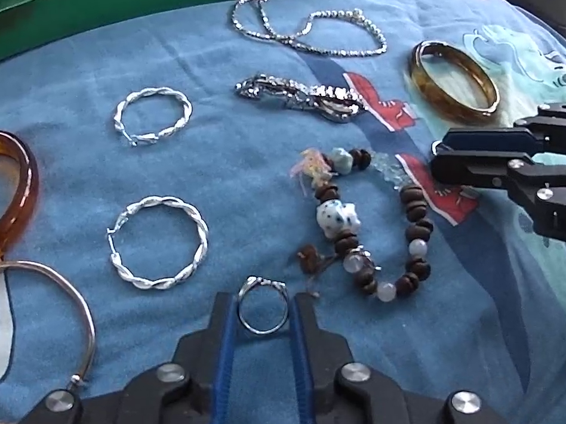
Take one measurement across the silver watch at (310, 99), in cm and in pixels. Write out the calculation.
Physical size: about 7.1 cm
Opposite edges: (235, 84), (365, 110)
Size in pixels = sqrt((365 - 235)^2 + (110 - 84)^2) = 133 px
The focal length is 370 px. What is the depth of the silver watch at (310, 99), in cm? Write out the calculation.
Distance = focal length * physical size / size in pixels = 370 * 7.1 / 133 = 19.8 cm
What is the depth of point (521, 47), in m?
0.29
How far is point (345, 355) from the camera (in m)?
0.09
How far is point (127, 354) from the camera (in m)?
0.12
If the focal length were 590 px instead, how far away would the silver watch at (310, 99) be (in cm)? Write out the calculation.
Distance = focal length * physical size / size in pixels = 590 * 7.1 / 133 = 31.5 cm
